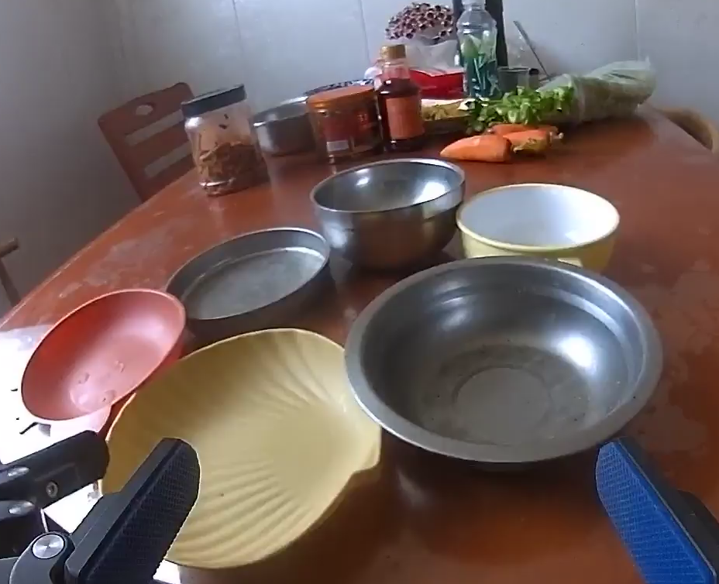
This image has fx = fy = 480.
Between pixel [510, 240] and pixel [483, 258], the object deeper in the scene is pixel [510, 240].
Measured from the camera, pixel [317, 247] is 39.7 centimeters away.
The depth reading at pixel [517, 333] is 26.2 centimeters.
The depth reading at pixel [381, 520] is 18.9 centimeters.
